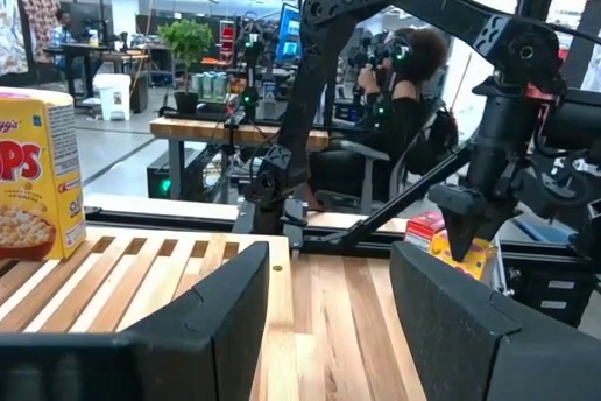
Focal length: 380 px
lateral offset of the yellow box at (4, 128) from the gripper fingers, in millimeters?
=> 212mm to the left
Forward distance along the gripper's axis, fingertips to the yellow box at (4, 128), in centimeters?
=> Roughly 15.6cm
